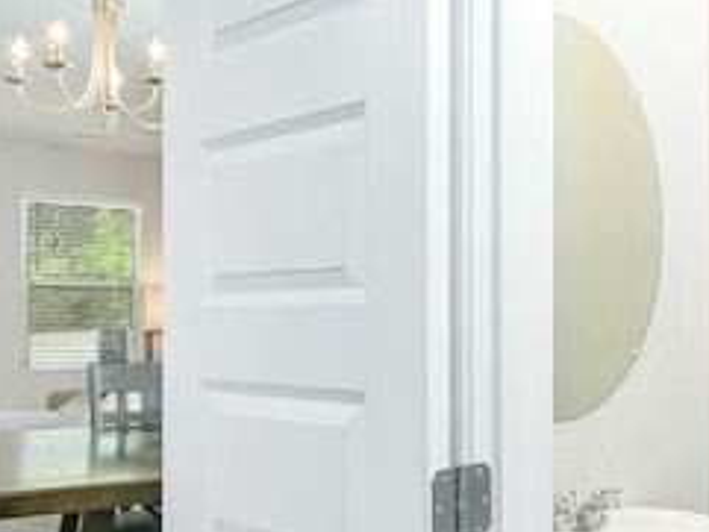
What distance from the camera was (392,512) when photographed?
1086mm

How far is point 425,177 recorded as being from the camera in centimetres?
107

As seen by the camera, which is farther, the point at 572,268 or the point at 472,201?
the point at 572,268

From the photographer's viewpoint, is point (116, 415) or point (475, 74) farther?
point (116, 415)

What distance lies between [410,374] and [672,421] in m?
1.08

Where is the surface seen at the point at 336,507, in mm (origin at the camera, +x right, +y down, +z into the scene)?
(-17, 323, 1173)

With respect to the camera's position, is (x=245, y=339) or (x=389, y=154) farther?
(x=245, y=339)

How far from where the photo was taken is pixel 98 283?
8025mm

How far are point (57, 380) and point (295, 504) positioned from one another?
6.91 meters

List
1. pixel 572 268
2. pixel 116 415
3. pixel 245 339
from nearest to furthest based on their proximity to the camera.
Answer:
pixel 245 339 → pixel 572 268 → pixel 116 415

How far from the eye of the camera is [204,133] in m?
1.48

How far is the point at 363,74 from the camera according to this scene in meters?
1.17

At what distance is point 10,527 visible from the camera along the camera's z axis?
3691mm

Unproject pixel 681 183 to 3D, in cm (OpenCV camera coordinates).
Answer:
(77, -20, 195)

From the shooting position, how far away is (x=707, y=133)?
6.51ft

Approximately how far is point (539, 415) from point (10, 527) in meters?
3.08

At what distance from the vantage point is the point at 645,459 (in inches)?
72.8

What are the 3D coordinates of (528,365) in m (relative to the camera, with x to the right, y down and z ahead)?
(0.24, 0.14, 1.14)

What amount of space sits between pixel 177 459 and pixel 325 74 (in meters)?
0.69

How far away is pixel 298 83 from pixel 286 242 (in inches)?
8.8

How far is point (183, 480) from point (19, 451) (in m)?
1.68

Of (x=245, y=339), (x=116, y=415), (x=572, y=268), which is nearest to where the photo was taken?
(x=245, y=339)

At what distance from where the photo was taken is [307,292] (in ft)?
4.10
